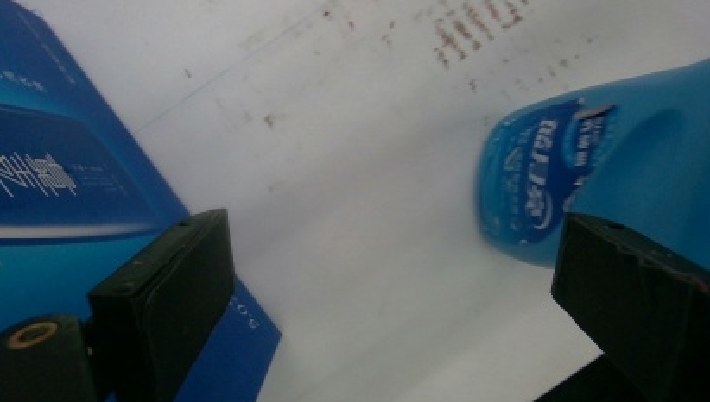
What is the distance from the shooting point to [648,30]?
24.7cm

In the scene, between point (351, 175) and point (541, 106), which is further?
point (351, 175)

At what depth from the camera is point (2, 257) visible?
0.329ft

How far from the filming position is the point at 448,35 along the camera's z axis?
240 millimetres

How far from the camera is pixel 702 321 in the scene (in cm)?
5.9

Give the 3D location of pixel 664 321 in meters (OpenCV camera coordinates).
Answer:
(0.054, 0.021, 0.065)

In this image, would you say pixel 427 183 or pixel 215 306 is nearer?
pixel 215 306

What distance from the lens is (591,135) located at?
14.6cm

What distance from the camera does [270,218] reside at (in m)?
0.24

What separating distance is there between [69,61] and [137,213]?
118mm

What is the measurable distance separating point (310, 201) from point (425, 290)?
9.7 centimetres

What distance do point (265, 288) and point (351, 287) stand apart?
5.6 cm

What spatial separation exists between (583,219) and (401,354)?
191 mm

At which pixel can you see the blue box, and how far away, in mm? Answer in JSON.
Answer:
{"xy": [66, 168], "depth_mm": 149}

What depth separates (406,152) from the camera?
0.24m

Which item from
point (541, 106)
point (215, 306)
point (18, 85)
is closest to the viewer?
point (215, 306)

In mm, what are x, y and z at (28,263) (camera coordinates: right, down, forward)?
(-93, 18, 106)

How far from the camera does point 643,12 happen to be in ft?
0.81
